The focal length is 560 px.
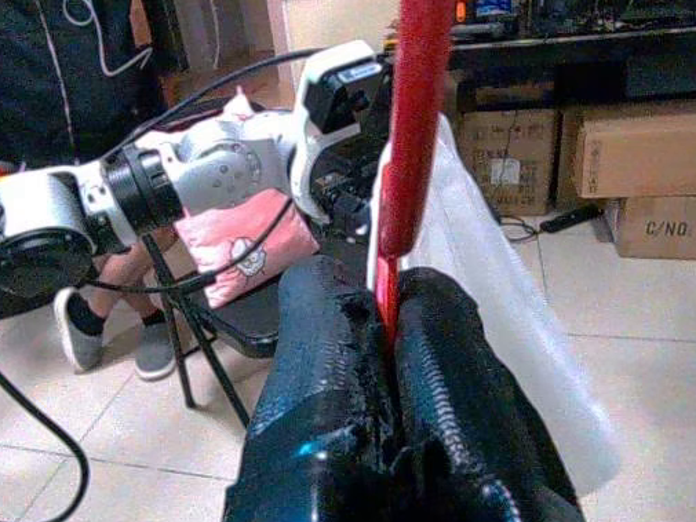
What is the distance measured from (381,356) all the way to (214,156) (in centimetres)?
31.6

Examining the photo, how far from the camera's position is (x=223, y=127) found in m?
0.37

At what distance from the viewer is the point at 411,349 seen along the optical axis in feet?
0.23

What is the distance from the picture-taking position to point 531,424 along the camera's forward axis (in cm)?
6.8

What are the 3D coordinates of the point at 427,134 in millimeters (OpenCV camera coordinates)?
(10, -17, 72)

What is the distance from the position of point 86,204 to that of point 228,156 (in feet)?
0.33

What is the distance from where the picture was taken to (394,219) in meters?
0.09

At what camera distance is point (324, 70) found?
30.4 cm

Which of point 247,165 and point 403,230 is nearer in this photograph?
point 403,230

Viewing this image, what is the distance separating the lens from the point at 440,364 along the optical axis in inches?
2.62

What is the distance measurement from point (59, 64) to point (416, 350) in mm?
1113

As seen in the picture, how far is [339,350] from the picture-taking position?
71 mm

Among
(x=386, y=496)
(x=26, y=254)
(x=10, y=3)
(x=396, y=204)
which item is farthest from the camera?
(x=10, y=3)

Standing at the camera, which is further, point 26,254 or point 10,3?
point 10,3

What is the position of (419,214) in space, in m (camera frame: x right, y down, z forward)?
(0.011, -0.007, 0.085)

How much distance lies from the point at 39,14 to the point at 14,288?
0.82 meters

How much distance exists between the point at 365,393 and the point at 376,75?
0.899 ft

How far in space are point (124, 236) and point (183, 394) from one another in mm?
965

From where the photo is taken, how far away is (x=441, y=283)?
0.268ft

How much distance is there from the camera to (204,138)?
0.36 m

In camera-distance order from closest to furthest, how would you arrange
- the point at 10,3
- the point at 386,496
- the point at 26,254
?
the point at 386,496
the point at 26,254
the point at 10,3

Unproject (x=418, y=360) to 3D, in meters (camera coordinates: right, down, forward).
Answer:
(0.008, 0.012, 0.069)

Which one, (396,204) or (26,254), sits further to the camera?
(26,254)
